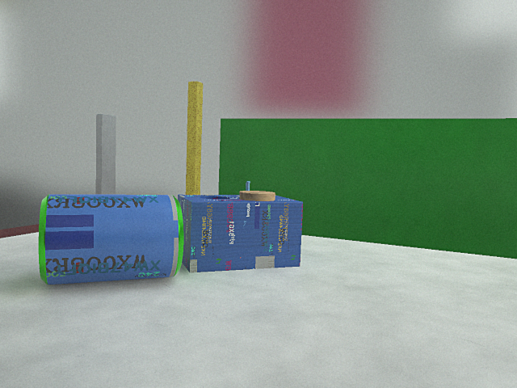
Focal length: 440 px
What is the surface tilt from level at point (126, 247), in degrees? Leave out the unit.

87

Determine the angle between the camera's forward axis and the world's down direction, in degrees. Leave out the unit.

85

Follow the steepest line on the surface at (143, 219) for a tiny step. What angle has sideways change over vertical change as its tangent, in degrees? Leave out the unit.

33

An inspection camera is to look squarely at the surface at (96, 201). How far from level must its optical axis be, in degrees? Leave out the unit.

65

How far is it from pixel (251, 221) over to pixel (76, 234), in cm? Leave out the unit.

16

